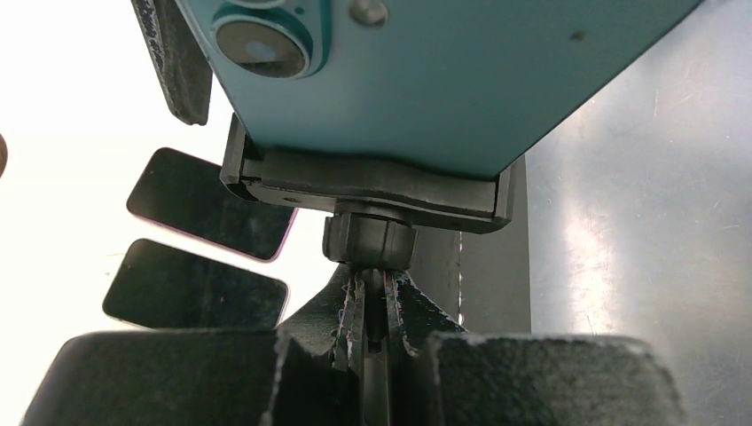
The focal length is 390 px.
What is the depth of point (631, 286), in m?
0.373
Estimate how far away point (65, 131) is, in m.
0.372
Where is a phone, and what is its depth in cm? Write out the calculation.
Location: (181, 197)
Endpoints: (140, 177), (287, 229)
Apparent size = √((287 − 140)² + (229 − 177)²) = 156 px
True size ≈ 14.8 cm
Depth = focal length × true size ÷ apparent size = 390 × 14.8 ÷ 156 = 37.0 cm
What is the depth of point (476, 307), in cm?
35.2
